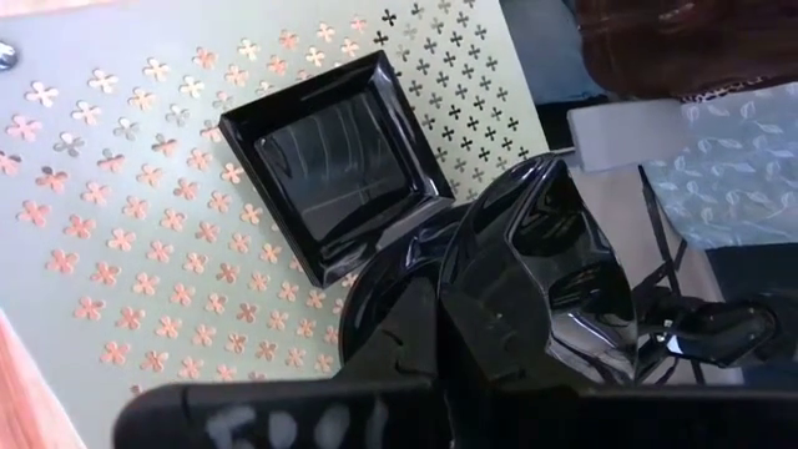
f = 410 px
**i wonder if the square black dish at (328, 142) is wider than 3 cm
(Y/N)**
Y

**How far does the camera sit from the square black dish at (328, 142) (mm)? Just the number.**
142

